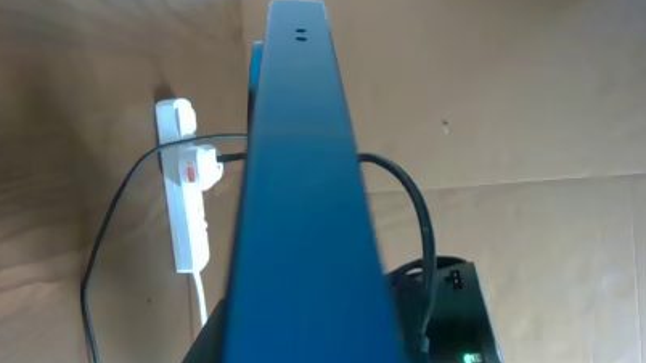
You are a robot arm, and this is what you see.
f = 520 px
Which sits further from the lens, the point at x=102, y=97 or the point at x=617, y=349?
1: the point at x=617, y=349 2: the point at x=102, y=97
1
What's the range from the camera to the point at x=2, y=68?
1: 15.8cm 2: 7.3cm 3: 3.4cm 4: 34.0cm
4
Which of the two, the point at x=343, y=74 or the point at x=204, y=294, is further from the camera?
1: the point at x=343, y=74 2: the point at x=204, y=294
1
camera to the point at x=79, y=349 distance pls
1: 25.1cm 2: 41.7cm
2
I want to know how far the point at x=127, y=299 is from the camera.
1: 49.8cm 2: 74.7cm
1
